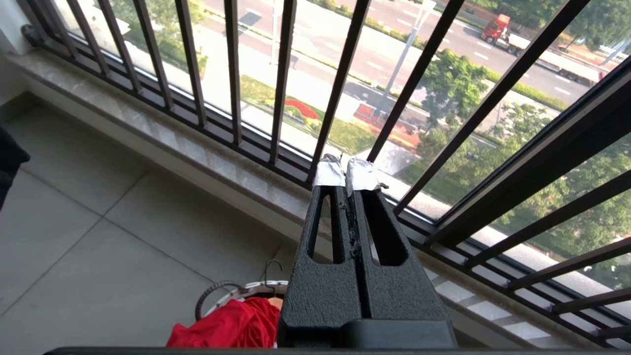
Input: what is distance of the spot at pixel (417,231) to the camera
Output: 70.3 cm
Input: Let me know the depth of the spot at pixel (549,340).
Output: 65.1 cm
Input: distance the spot at pixel (549,340) and the spot at pixel (417,231)
Output: 33.9 cm
